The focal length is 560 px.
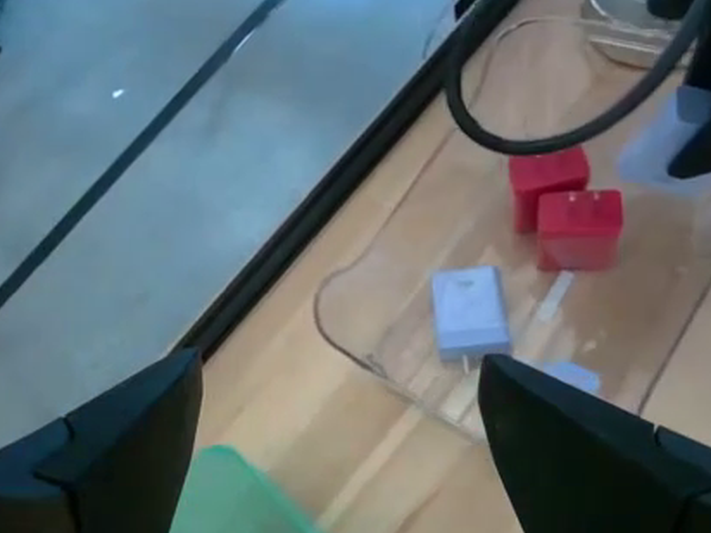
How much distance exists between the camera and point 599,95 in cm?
46.4

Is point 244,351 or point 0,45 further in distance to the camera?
point 0,45

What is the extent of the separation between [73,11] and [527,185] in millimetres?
2520

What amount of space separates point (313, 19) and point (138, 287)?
1050mm

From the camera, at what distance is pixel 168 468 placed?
83 millimetres

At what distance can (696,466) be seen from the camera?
6.7 centimetres

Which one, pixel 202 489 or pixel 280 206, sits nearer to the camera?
pixel 202 489

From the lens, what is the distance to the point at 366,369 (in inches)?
15.91

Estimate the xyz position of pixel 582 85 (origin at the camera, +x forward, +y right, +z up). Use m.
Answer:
(0.472, 0.178, 0.144)

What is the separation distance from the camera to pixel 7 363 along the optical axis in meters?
1.524

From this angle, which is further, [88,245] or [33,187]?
[33,187]

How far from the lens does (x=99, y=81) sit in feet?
6.558

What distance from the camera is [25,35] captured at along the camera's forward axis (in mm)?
2272

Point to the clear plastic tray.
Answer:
(377, 335)

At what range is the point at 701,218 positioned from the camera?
0.403 metres

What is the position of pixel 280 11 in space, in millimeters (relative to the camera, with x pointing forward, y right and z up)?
(1920, -264, 881)

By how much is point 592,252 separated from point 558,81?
0.580 ft

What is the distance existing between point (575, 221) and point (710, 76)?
0.319 feet
